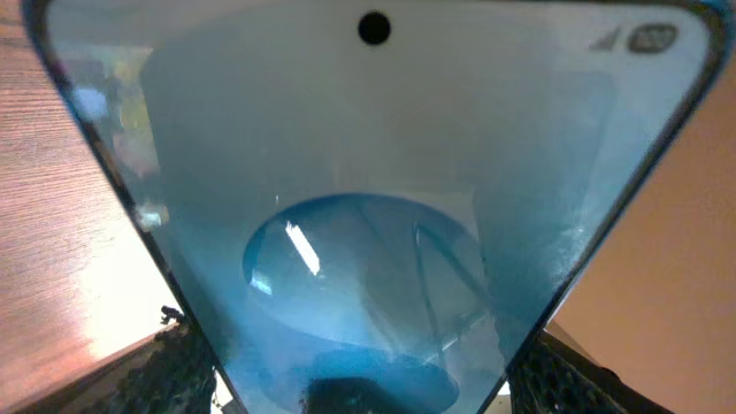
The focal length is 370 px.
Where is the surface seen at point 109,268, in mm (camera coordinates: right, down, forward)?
(-188, 44, 269)

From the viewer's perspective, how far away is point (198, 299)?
8.1 cm

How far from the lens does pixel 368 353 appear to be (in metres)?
0.089

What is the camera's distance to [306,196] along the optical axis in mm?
68

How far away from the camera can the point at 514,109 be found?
0.192 ft

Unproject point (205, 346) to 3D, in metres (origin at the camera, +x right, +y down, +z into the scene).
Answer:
(-0.039, 0.033, 0.089)

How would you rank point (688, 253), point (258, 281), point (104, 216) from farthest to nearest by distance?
point (688, 253), point (104, 216), point (258, 281)

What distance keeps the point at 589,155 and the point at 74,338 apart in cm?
37.5

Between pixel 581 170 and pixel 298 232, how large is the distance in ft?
0.169

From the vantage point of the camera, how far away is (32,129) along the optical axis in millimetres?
172

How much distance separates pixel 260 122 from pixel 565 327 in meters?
0.966

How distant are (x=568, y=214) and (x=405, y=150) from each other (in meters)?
0.032

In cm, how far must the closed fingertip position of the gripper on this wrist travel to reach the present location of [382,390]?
1.4

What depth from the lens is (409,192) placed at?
6.7 centimetres

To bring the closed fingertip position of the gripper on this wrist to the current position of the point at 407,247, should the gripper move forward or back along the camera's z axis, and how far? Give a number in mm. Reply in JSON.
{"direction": "back", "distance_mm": 22}

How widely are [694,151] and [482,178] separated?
31.18 inches

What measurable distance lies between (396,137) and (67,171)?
8.43 inches

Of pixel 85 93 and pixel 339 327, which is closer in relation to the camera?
pixel 85 93

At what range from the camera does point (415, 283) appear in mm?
77

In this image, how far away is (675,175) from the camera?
65.9 centimetres

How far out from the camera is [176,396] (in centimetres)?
7.8

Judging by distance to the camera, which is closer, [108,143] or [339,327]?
[108,143]

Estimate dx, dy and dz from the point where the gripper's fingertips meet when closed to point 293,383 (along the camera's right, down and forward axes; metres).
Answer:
(-0.018, 0.012, 0.001)

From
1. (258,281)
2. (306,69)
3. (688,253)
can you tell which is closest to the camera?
(306,69)

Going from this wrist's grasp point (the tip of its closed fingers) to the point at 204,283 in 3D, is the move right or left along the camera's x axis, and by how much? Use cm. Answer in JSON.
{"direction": "left", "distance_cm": 3.4}

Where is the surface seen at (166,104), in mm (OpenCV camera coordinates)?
(-32, -17, 60)

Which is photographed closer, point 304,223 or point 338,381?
point 304,223
